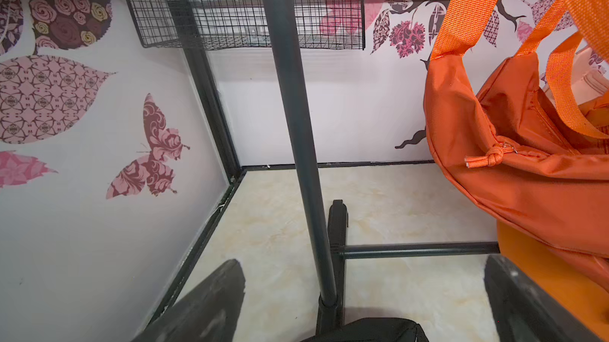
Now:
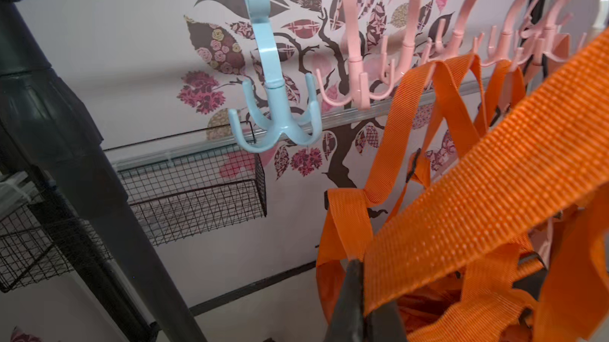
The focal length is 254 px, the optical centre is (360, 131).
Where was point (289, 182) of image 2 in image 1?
[383, 60]
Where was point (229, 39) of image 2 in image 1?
out of view
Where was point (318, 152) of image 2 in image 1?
[422, 31]
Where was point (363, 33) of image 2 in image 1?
out of view
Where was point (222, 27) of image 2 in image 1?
out of view
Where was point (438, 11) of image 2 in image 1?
out of view
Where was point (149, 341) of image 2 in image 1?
[239, 177]
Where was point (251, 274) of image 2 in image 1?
[328, 154]
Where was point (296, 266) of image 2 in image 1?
[371, 162]
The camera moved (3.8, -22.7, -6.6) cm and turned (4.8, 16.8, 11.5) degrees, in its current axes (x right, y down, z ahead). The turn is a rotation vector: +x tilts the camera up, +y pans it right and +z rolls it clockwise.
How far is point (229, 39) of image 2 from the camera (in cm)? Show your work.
Match in image 1: out of view, so can't triangulate
Estimated depth: about 49.9 cm
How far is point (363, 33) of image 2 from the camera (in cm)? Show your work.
Match in image 1: out of view, so can't triangulate
Estimated depth: about 60.6 cm
